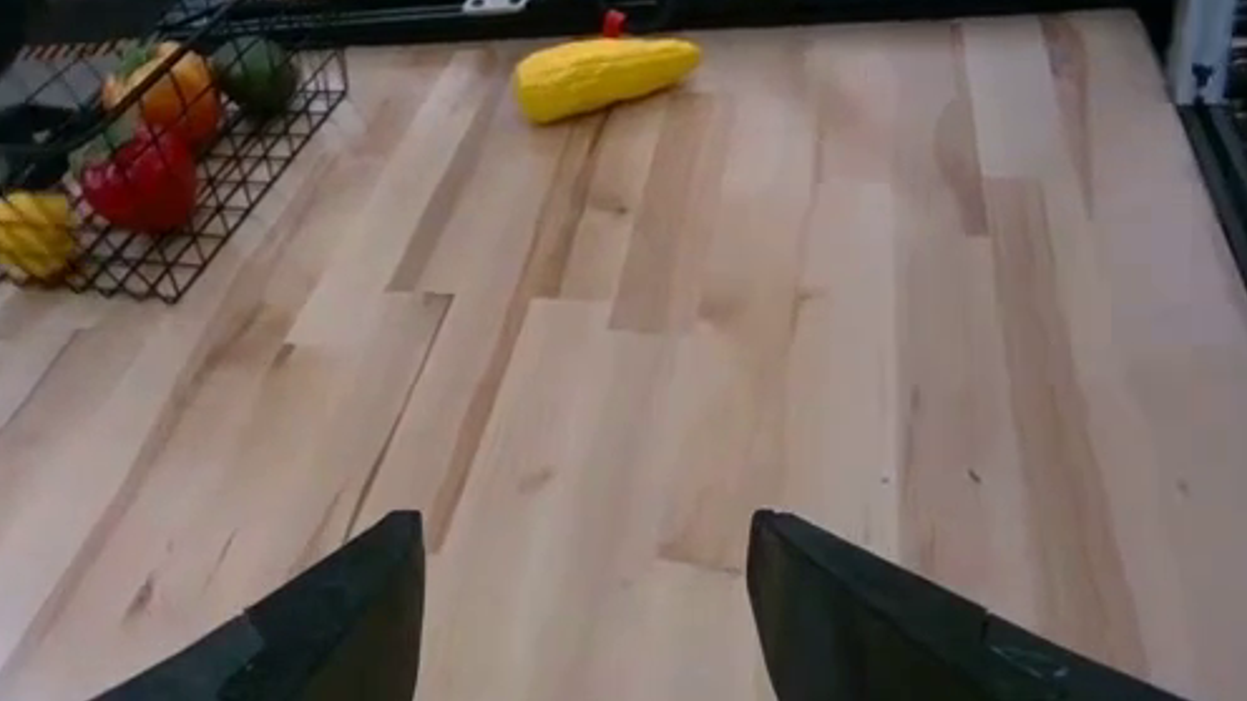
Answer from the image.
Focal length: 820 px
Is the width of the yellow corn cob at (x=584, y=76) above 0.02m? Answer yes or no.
yes
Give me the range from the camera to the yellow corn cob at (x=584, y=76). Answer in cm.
51.4cm from the camera.
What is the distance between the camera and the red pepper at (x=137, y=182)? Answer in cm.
Maybe 49.7cm.
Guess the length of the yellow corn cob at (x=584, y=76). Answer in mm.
It's 119mm long.
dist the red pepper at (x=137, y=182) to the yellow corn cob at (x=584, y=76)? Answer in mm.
Looks like 285mm.
